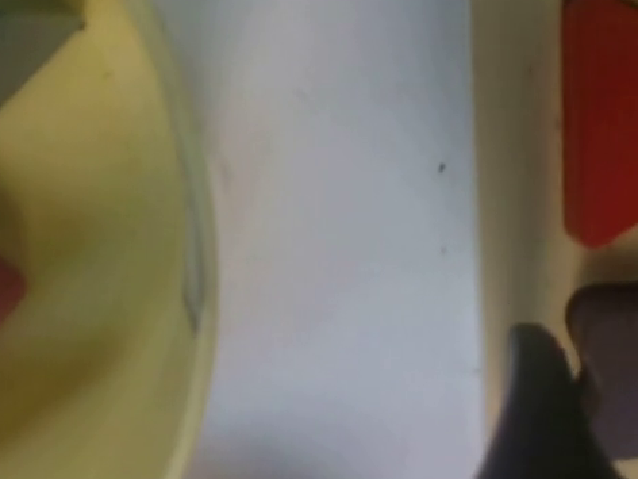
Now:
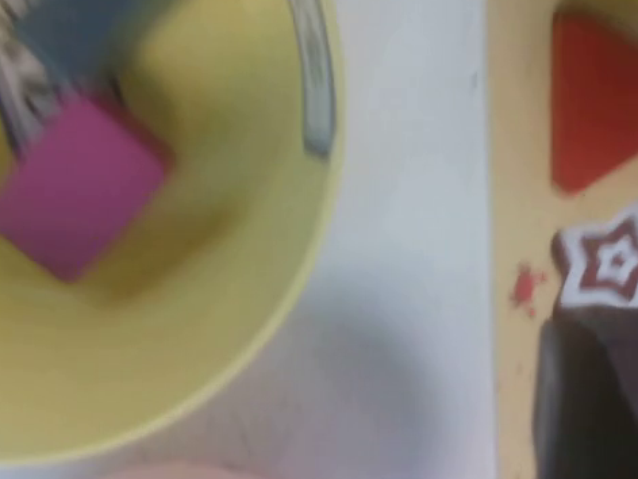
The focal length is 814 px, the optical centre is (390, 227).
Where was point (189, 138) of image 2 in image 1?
[43, 258]
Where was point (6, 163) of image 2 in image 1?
out of view
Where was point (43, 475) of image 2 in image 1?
out of view
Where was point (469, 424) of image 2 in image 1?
out of view
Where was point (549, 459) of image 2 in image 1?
on the gripper
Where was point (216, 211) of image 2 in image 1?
[82, 355]
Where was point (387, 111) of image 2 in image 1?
[316, 217]
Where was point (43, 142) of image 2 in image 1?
out of view
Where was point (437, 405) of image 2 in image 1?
out of view
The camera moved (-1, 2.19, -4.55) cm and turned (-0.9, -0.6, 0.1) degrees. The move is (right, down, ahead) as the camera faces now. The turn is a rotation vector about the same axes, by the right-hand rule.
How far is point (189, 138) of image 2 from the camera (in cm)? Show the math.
Match in image 1: (43, 258)
Lens distortion: small
Corrected for the turn = (43, 258) rotated by (0.9, 0.6, -0.1) degrees = (53, 246)
Shift in x = 53 - 189 = -136 px
Pixels from centre = 53 - 390 = -337 px
Depth = (focal length × move right - pixels from centre × move ahead) / shift = (814 × (-1) - (-337) × (-4.55)) / (-136) = (-814 - 1533.35) / (-136) = -2347.35 / (-136) = 17.3 cm
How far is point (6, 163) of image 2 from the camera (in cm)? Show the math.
Match in image 1: out of view, so can't triangulate
Depth by eye ≈ 17.5 cm
